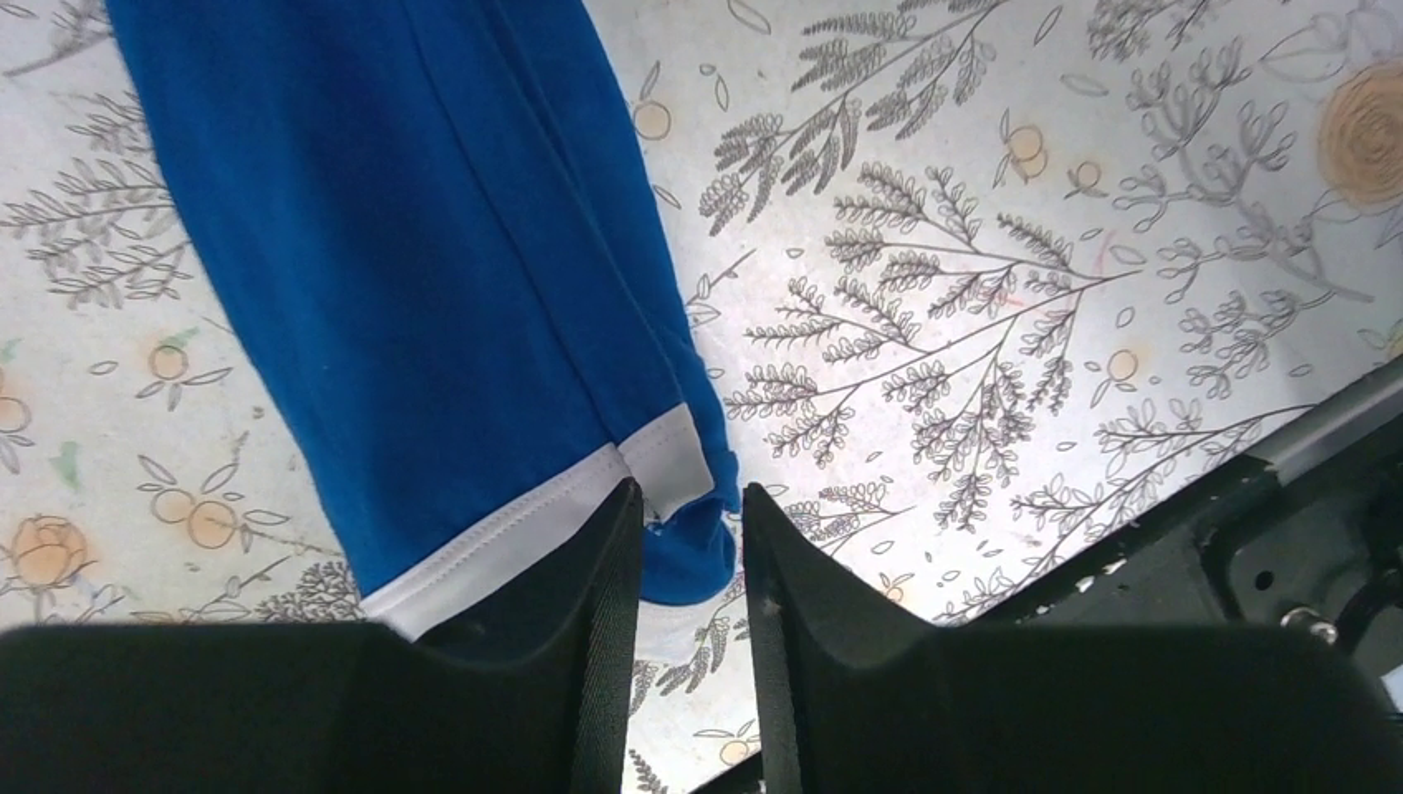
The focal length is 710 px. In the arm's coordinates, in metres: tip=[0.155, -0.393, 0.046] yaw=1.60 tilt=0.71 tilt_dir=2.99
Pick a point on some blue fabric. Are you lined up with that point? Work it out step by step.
Blue fabric: pixel (396, 148)
Spot straight below the gripper: (684, 470)
Gap right in the picture ~ -0.064 m
Gap up in the picture ~ 0.074 m
Picture right, in the arm's axes = (cos(yaw), sin(yaw)) = (cos(1.60), sin(1.60)) = (-0.029, 1.000)
Picture up, in the arm's axes = (-sin(yaw), cos(yaw)) = (-1.000, -0.029)
Move = gap right * picture right + gap up * picture up = -0.064 * (-0.029, 1.000) + 0.074 * (-1.000, -0.029) = (-0.072, -0.066) m
Goal = tip + move = (0.155, -0.393) + (-0.072, -0.066) = (0.083, -0.459) m
Length of the move = sqrt((-0.072)**2 + (-0.066)**2) = 0.098 m
Lined up (within 0.02 m)? 0.098 >= 0.02, so no
